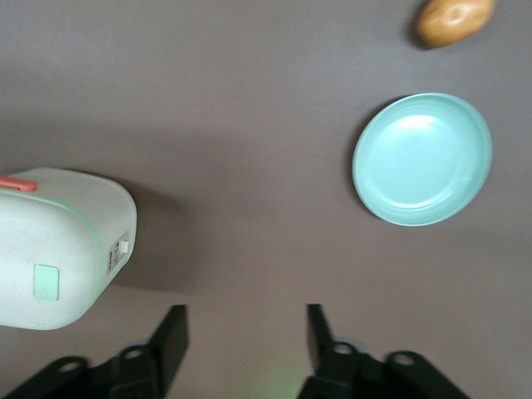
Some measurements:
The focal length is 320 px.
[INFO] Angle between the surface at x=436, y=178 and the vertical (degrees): 89°
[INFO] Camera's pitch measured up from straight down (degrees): 16°
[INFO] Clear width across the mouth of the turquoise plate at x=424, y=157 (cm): 18.8 centimetres
